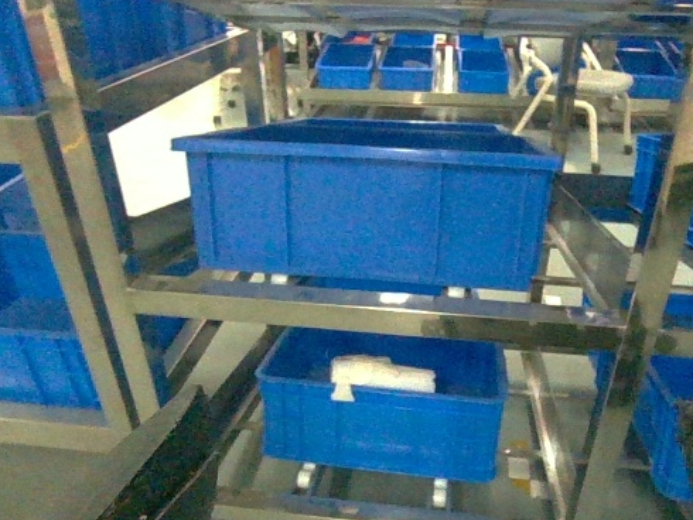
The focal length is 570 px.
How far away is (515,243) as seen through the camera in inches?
26.91

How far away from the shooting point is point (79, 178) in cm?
68.9

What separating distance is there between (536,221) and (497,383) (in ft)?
1.352

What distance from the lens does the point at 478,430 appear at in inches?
36.27

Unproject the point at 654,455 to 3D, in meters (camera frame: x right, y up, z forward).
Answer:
(0.541, -0.347, 0.948)

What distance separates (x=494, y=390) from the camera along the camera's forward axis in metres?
0.988

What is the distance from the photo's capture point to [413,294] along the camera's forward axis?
0.721 meters

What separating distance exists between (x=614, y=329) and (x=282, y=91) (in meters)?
0.946

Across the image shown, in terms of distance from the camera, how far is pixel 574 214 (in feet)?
3.458

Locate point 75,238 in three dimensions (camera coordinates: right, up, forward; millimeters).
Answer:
(-344, 27, 767)

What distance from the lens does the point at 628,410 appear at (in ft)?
2.271

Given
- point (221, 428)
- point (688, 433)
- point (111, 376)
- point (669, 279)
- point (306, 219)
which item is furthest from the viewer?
point (221, 428)

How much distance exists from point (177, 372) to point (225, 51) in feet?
2.111

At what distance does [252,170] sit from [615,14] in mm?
548

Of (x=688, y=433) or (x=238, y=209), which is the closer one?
(x=688, y=433)

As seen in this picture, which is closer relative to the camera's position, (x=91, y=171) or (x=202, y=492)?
(x=202, y=492)

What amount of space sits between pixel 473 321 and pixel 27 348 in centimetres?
70.9

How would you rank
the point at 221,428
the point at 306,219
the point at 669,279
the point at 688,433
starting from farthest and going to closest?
the point at 221,428, the point at 306,219, the point at 669,279, the point at 688,433

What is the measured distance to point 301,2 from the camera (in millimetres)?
809

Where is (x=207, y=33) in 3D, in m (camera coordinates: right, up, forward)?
(-0.284, 0.468, 1.224)

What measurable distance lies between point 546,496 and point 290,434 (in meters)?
0.627

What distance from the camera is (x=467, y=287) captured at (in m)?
0.720

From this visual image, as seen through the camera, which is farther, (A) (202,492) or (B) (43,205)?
(B) (43,205)
